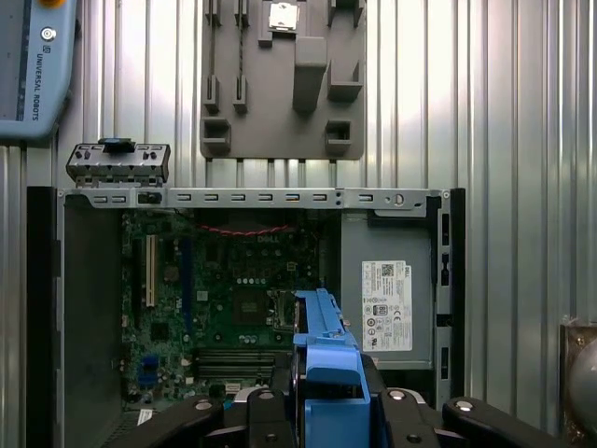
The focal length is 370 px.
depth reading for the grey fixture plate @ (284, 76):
46 centimetres.
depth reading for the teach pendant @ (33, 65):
43 centimetres.
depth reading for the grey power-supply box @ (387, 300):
32 centimetres.
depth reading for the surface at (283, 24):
45 centimetres.
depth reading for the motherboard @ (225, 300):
45 centimetres.
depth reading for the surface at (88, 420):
35 centimetres.
